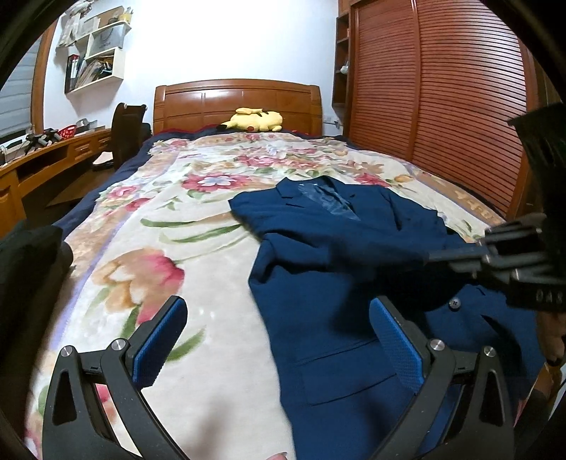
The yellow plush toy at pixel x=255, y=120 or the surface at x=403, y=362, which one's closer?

surface at x=403, y=362

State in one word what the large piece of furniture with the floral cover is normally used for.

Sleeping

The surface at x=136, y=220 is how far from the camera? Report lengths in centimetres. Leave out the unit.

37.4

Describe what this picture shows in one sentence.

A robotic gripper reaches toward dark blue clothing spread on a bed with a floral cover, in a bedroom with a wooden headboard, a desk and a slatted wardrobe.

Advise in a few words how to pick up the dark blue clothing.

Pinch a fabric fold and lift gently.

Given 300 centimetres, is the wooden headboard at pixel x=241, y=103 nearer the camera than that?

Yes

